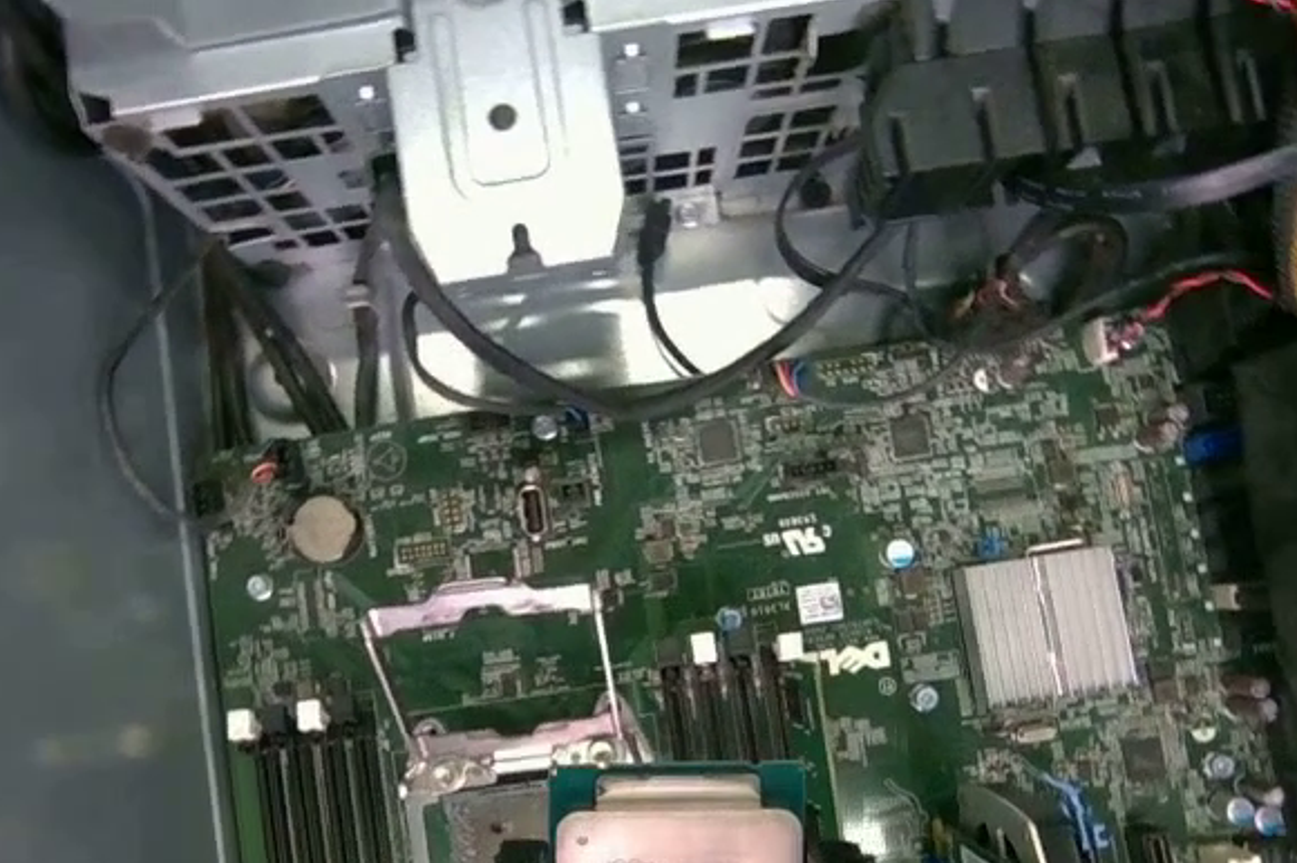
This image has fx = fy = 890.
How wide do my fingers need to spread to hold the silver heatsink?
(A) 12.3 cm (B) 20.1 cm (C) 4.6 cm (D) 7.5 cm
C
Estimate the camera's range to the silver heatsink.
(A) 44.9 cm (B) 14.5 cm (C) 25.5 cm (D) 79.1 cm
C
